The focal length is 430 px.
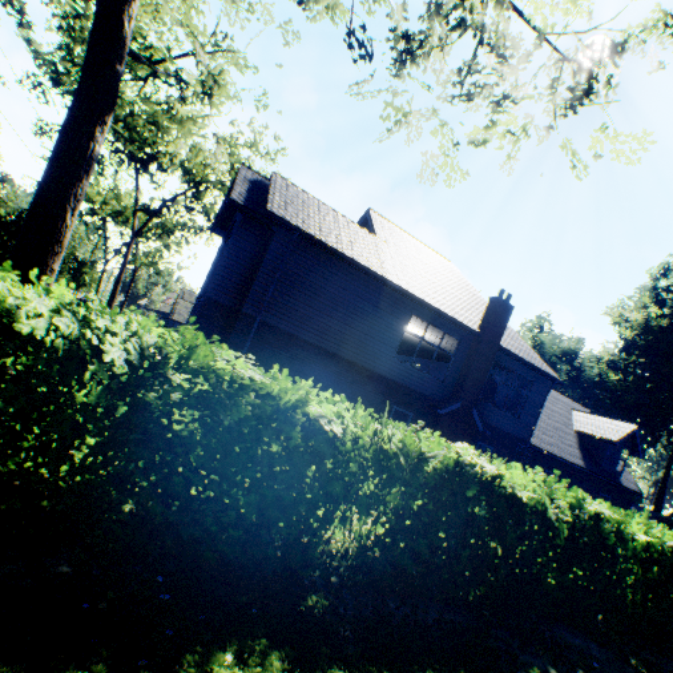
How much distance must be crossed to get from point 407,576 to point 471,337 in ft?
45.3

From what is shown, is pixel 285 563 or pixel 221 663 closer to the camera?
pixel 221 663

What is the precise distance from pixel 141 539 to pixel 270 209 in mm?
11961

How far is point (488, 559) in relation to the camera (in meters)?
6.86

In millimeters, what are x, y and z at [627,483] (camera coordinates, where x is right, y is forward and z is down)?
(17212, 23674, 8694)

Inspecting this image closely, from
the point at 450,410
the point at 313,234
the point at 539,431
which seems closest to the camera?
the point at 313,234

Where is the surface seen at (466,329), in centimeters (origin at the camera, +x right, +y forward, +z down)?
(558, 1798, -28)

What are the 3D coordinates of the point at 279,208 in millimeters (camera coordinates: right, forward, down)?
(-1924, 15352, -4422)

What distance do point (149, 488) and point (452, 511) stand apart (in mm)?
4056

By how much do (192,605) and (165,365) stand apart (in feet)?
8.33

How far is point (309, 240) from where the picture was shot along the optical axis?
50.1ft

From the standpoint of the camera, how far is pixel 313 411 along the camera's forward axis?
5.67 meters

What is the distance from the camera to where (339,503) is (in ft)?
19.8

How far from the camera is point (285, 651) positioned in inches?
152

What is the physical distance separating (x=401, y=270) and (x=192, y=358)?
14388 millimetres

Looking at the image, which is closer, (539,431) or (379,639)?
(379,639)

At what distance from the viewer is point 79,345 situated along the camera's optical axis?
4488 mm

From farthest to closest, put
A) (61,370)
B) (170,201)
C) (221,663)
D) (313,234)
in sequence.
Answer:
(170,201), (313,234), (61,370), (221,663)

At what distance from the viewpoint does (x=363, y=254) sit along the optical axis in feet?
55.5

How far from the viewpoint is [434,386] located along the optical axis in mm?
17992

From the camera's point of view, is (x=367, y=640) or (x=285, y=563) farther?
(x=285, y=563)

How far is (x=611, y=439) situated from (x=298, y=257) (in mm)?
20082

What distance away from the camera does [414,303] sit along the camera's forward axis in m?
17.4
